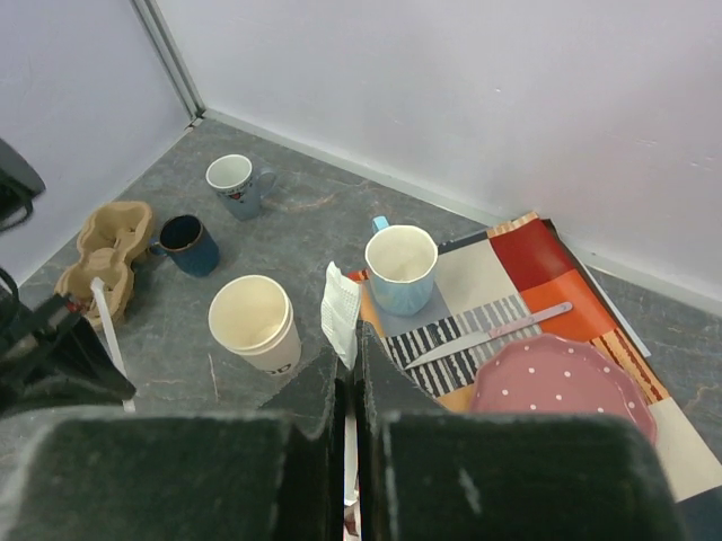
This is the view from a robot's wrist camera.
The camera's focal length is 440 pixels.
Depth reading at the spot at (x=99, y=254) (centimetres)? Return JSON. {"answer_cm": 63.4}
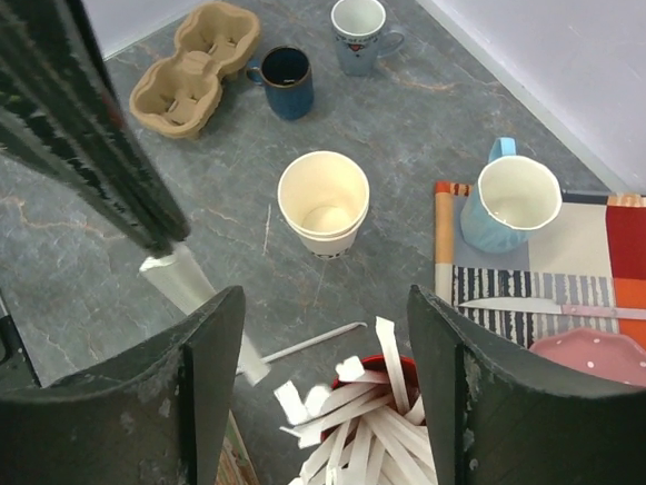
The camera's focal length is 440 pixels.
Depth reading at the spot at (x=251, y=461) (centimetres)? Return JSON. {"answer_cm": 46.2}
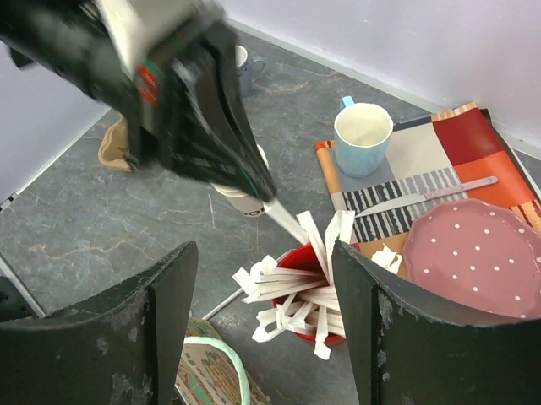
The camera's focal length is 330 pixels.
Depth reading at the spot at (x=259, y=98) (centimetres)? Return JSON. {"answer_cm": 69.0}
